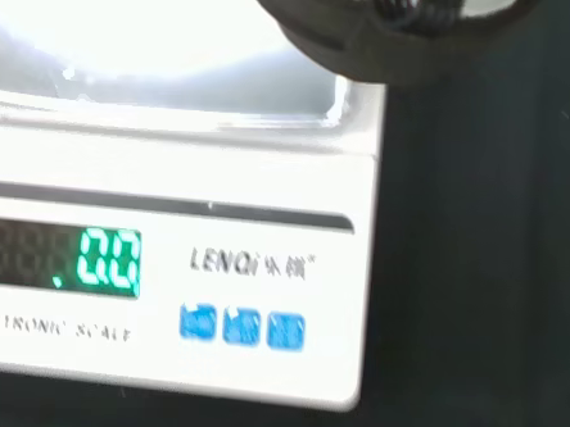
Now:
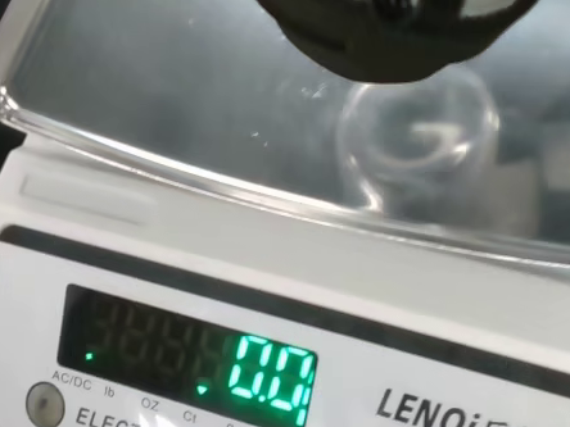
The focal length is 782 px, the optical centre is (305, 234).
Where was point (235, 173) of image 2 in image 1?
[57, 104]
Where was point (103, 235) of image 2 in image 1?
out of view
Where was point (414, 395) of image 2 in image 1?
[213, 248]
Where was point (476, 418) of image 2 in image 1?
[258, 257]
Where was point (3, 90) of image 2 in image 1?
out of view
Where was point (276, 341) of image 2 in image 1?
[109, 229]
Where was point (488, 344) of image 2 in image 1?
[258, 202]
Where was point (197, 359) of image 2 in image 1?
[49, 259]
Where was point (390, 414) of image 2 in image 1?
[199, 266]
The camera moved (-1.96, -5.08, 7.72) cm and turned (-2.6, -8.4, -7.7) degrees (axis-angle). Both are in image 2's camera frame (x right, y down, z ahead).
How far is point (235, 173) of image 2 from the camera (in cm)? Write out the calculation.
Same point in image 1: (57, 104)
Lens distortion: small
Without the rotation = (57, 104) rotated by (2.6, 8.4, 7.7) degrees = (198, 48)
Parallax in y = 48 − 173 = -125 px
Pixels from centre = 48 − 234 = -186 px
Depth = (focal length × move down − pixels from centre × move ahead) ÷ parallax = (782 × (-5.08) − (-186) × 7.72) ÷ (-125) = (-3972.56 − (-1435.92)) ÷ (-125) = -2536.64 ÷ (-125) = 20.3 cm
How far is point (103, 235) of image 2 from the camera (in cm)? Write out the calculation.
Same point in image 1: out of view, so can't triangulate
Depth ≈ 22.2 cm
